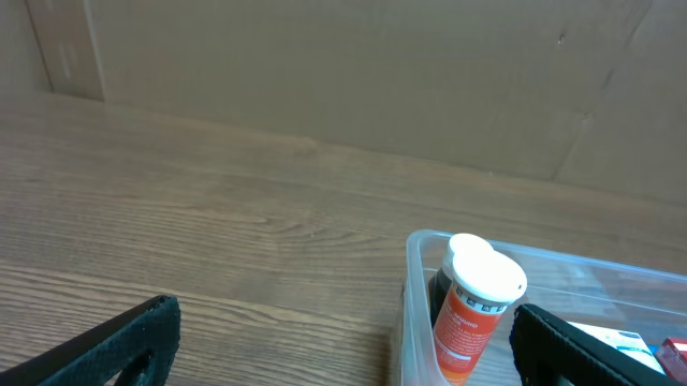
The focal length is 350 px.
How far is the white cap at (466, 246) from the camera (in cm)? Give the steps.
Real size ≈ 3.1 cm
Endpoints: (442, 264), (480, 237)
Size in the image = √((480 − 442)² + (264 − 237)²) = 47 px
Distance from the camera = focal length × real size ÷ size in the image = 350 × 3.1 ÷ 47 = 23.1 cm
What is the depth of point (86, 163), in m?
0.431
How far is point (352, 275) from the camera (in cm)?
34.6
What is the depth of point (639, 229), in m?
0.528
